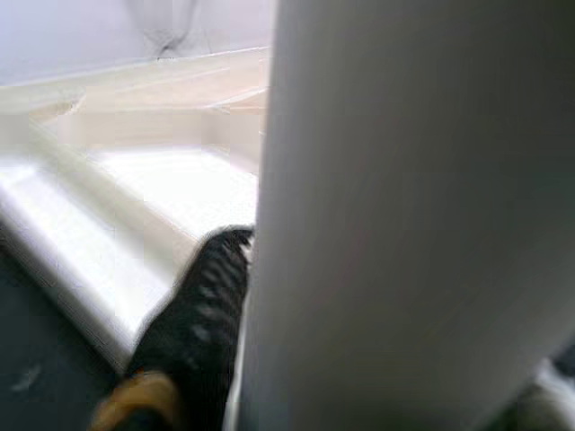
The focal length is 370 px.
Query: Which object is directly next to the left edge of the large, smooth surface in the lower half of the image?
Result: A black, elongated object
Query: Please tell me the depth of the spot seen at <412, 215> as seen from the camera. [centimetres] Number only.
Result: 4.7
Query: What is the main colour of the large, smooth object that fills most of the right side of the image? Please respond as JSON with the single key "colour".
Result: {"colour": "grey"}
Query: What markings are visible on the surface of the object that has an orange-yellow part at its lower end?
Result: It bears a series of lighter grey marks along its surface.
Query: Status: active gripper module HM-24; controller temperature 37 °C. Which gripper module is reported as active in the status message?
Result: HM-24
